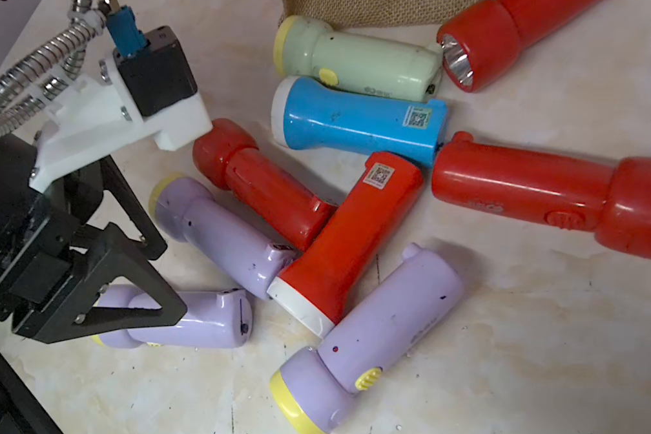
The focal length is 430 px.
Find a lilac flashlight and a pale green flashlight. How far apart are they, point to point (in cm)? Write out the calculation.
Lilac flashlight: at (318, 380), depth ≈ 24.3 cm
Pale green flashlight: at (352, 62), depth ≈ 30.5 cm
Gap across the image ≈ 19.5 cm
Depth gap = 30.5 − 24.3 = 6.2 cm
Total distance = √(gap across the image² + depth gap²) = √(19.5² + 6.2²) = 20.5 cm
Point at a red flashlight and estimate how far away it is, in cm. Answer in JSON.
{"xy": [486, 35], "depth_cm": 26.3}
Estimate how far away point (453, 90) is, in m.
0.305
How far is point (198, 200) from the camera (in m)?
0.323
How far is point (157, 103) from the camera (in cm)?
20.5
